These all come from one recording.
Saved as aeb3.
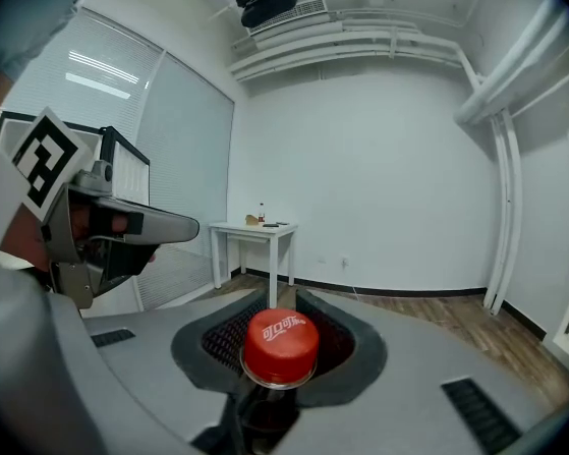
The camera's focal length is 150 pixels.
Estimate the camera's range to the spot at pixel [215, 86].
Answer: The camera is 1.28 metres from the spot at pixel [215, 86].
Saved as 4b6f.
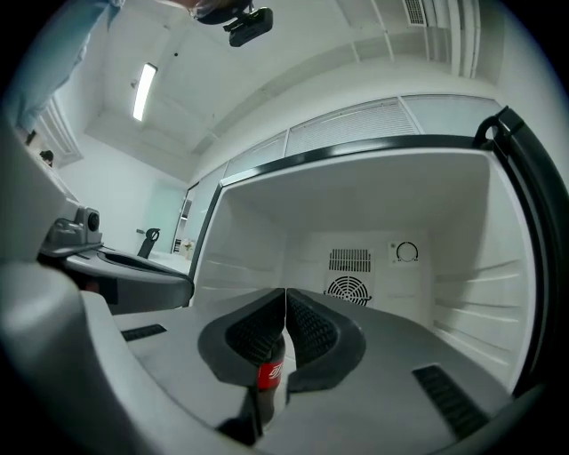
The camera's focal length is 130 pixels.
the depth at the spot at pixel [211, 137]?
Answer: That's 2.57 metres.
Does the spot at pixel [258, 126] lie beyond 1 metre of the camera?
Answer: yep
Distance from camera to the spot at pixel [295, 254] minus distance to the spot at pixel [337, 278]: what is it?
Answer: 0.07 metres more distance.
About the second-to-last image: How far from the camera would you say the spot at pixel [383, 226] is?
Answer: Approximately 1.46 metres.
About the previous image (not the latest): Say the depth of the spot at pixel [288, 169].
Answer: Its depth is about 1.76 metres.
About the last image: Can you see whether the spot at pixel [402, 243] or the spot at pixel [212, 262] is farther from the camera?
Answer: The spot at pixel [402, 243] is further away.
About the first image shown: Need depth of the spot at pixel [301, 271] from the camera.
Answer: It's about 1.88 metres away.
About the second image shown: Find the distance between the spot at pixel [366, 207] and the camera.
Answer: Its depth is about 0.19 metres.
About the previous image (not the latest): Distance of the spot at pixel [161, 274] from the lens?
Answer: 1.10 metres.
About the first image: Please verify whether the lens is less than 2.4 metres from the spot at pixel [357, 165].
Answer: yep
